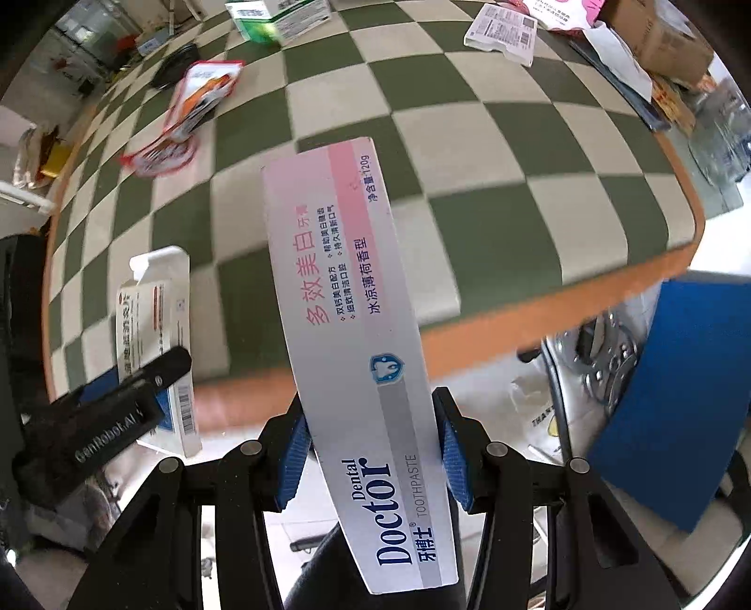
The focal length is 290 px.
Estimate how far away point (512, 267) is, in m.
0.141
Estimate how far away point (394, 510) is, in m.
0.100
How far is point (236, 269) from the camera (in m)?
0.156
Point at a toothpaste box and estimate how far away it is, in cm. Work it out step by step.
Position in the image: (349, 300)
Opposite edges: (296, 387), (424, 358)
Span in the image = √((424 - 296)² + (387 - 358)²) = 131 px
Real span ≈ 4.7 cm
Distance from the camera = focal length × real span / span in the image = 290 × 4.7 / 131 = 10.4 cm
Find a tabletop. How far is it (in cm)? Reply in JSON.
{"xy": [516, 140], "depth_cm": 14.6}
